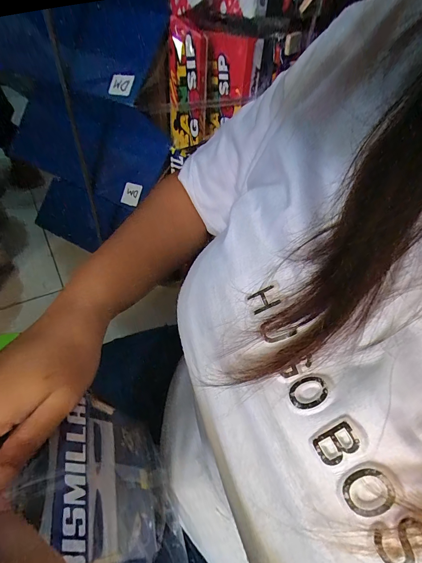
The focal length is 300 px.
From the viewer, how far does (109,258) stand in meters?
0.249

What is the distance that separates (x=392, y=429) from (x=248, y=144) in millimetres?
210

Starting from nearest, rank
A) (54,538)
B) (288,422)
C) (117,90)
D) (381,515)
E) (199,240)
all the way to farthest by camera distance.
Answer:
(381,515)
(288,422)
(54,538)
(199,240)
(117,90)

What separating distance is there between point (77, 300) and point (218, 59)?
379 mm

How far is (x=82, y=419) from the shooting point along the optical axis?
0.699 ft

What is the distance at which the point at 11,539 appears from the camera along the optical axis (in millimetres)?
141

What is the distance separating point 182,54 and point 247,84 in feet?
0.312

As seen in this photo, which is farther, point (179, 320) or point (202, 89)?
point (202, 89)

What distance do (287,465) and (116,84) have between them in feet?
1.437

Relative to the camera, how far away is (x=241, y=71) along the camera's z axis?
40.8cm

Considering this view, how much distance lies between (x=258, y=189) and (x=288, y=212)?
0.045 m

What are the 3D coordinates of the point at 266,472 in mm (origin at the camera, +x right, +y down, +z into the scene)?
(26, 91, 144)

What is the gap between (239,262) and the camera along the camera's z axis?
0.607 feet

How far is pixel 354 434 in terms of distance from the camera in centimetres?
12.4

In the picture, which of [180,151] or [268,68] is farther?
[180,151]

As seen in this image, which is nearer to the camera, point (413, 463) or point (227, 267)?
point (413, 463)

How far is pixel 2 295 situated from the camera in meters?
0.622

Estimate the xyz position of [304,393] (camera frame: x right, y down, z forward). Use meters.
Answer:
(0.045, 0.054, 0.146)

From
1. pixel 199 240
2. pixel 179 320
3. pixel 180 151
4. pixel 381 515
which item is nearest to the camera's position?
pixel 381 515

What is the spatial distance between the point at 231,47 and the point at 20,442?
474 mm

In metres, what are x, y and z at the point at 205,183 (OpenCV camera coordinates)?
(-0.005, -0.094, 0.292)

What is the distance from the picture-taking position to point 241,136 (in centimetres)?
25.4

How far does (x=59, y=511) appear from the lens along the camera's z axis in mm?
173
